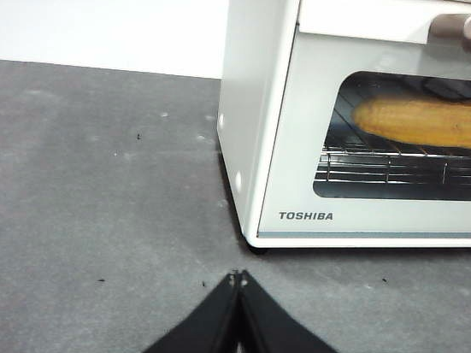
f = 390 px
horizontal and vertical TCP correction for the corn (m): 0.126 right, 0.032 up
end effector advance needed to reach the corn (m): 0.152
